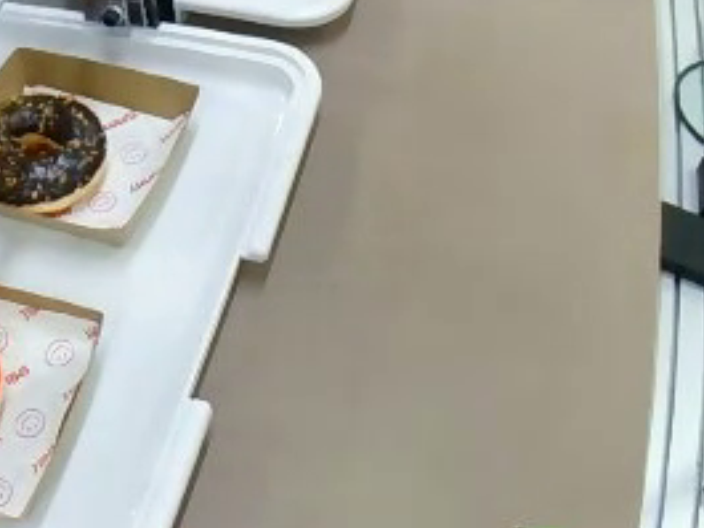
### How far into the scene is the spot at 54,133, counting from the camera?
~60 cm

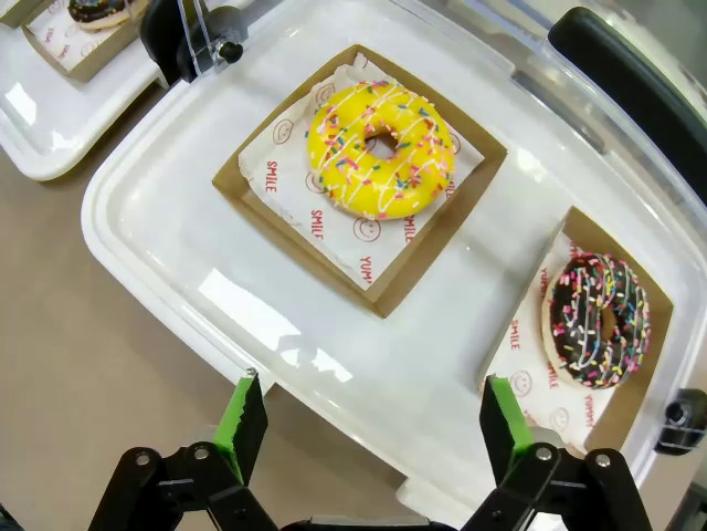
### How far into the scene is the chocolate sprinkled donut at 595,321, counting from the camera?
~22 cm

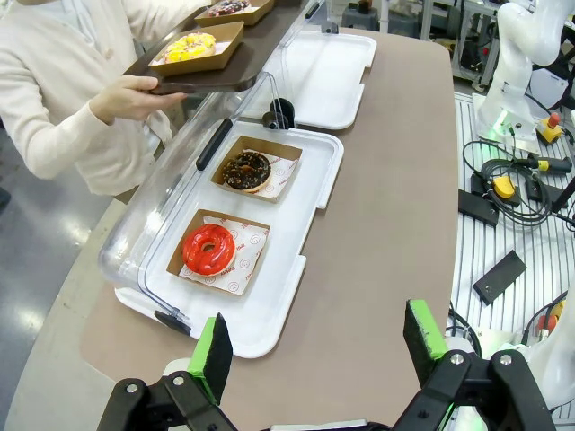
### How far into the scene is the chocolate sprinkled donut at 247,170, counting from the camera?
~62 cm

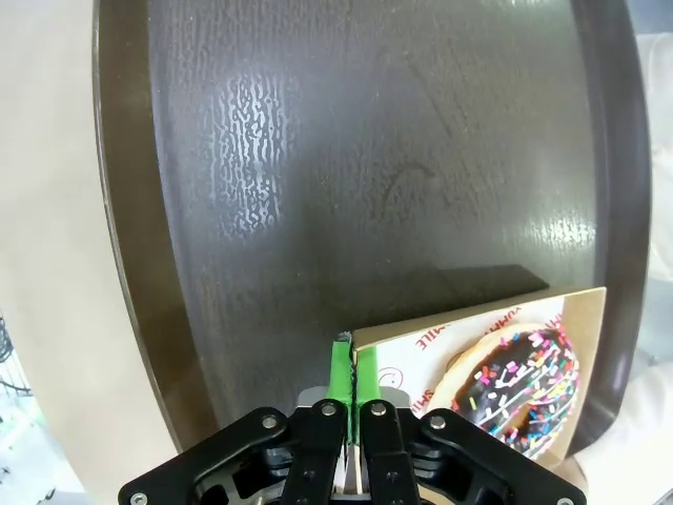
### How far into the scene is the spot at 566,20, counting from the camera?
~37 cm

